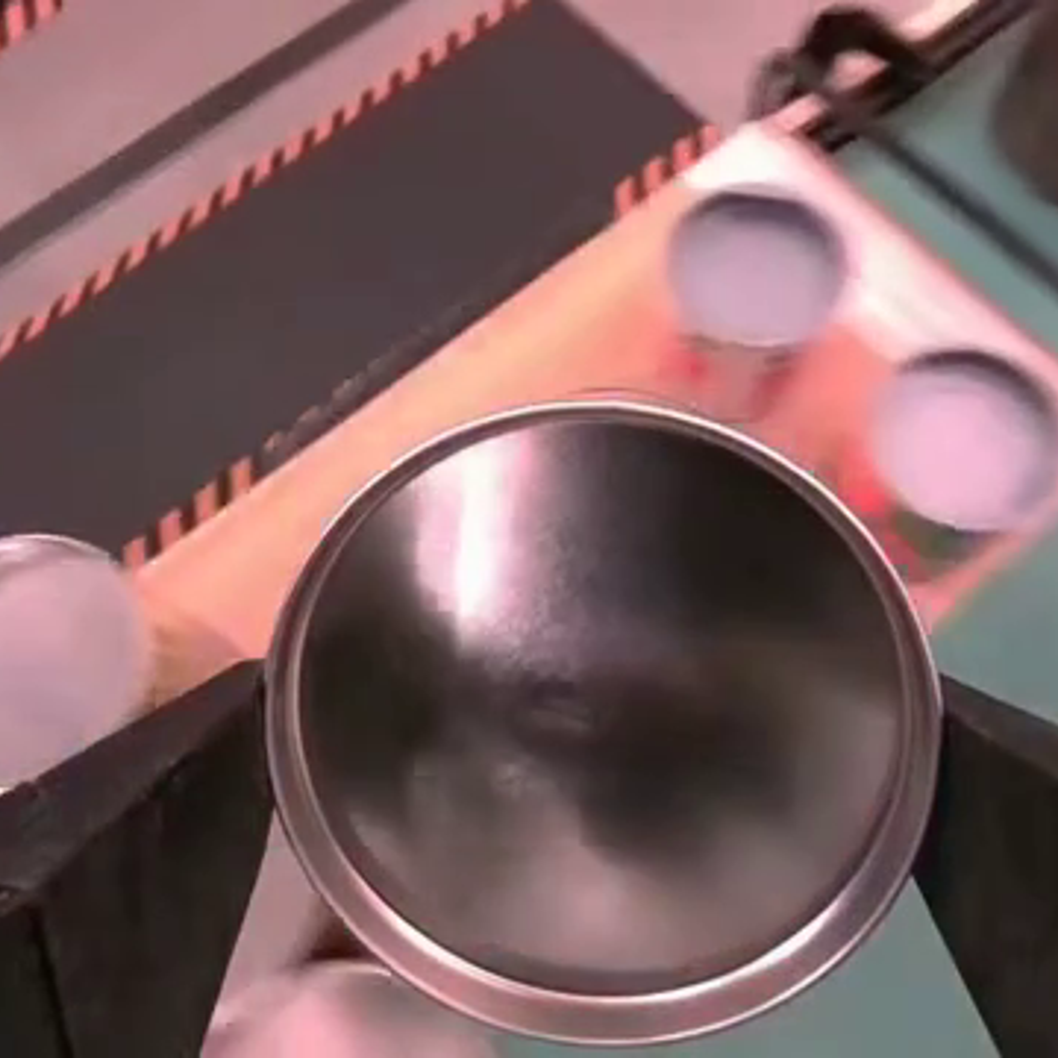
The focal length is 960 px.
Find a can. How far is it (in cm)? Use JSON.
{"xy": [944, 474], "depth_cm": 29.1}
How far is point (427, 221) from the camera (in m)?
1.544
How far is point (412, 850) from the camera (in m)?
0.100
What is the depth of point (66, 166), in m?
1.628
